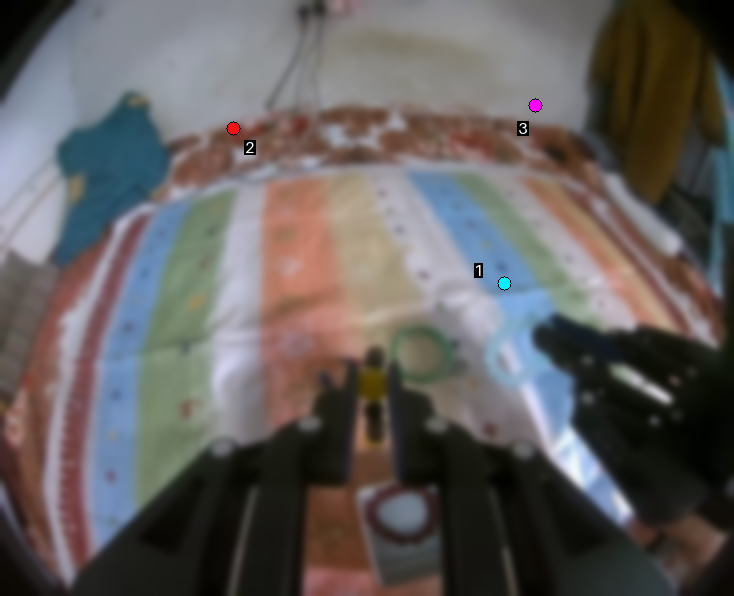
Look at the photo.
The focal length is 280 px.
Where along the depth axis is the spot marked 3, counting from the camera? 0.787 metres
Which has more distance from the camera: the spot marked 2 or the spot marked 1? The spot marked 2
